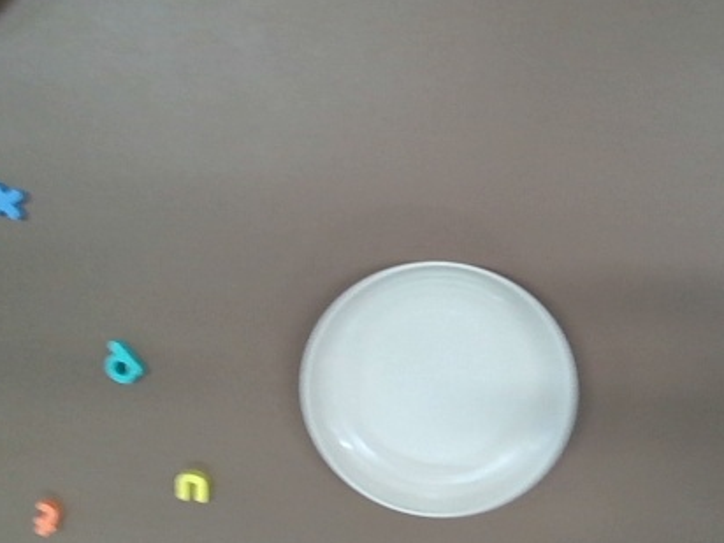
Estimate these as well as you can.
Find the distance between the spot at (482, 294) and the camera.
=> Its depth is about 48 centimeters.
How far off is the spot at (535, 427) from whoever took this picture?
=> About 50 centimeters from the camera.
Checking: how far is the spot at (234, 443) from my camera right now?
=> Somewhere near 55 centimeters.
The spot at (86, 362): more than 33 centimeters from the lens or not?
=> yes
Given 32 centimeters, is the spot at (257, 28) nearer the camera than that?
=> no
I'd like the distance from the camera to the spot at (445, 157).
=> 48 centimeters, roughly.
